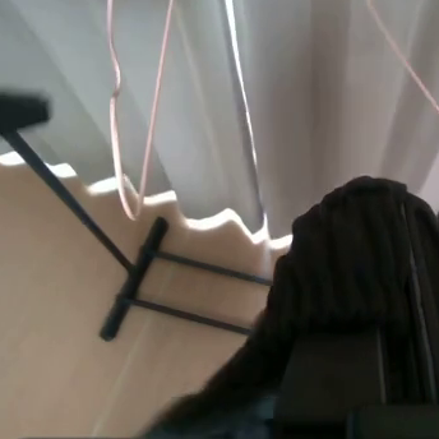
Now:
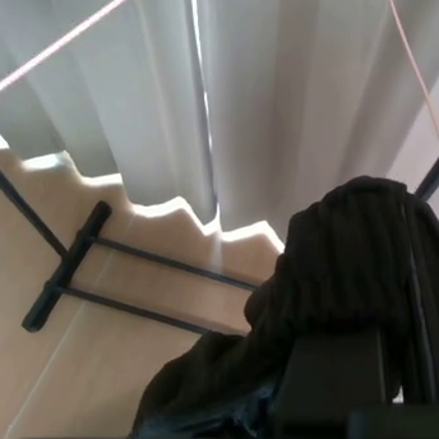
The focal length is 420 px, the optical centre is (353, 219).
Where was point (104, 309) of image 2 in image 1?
[168, 318]
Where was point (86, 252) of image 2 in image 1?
[148, 265]
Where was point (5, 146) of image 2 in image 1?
[72, 173]
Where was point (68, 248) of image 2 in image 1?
[133, 262]
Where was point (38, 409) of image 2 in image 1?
[118, 410]
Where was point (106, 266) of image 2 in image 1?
[167, 277]
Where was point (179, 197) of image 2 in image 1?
[228, 209]
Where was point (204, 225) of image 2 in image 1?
[253, 234]
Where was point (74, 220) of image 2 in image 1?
[136, 236]
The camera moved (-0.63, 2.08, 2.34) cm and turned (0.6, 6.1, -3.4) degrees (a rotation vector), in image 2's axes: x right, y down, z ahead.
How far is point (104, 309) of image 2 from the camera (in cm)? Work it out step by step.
Match in image 1: (168, 318)
Lens distortion: small
Corrected for the turn = (168, 318) rotated by (-0.6, -6.1, 3.4) degrees = (105, 315)
Parallax in y = 315 − 309 = 6 px, too small to triangulate
Depth by eye ≈ 118.7 cm
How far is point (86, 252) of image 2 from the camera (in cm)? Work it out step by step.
Match in image 1: (148, 265)
Lens distortion: small
Corrected for the turn = (148, 265) rotated by (-0.6, -6.1, 3.4) degrees = (86, 258)
Parallax in y = 258 − 252 = 6 px, too small to triangulate
Depth by eye ≈ 124.6 cm
